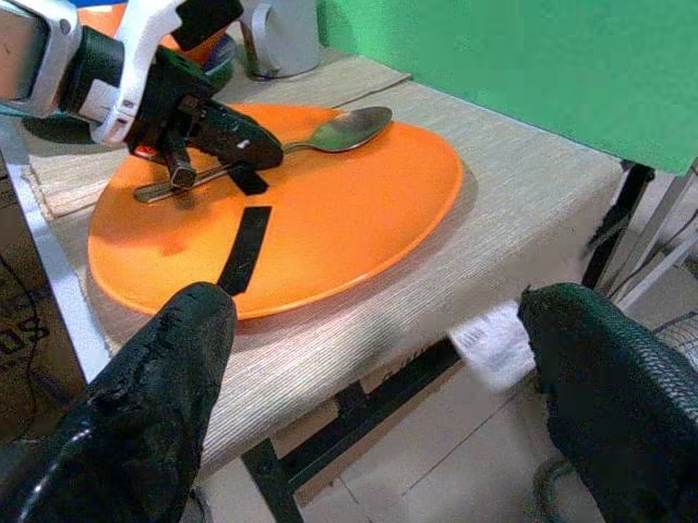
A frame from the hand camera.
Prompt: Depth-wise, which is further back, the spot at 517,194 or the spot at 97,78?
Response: the spot at 517,194

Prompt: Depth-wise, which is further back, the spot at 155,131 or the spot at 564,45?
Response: the spot at 564,45

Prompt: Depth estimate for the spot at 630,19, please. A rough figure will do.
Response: 267 millimetres

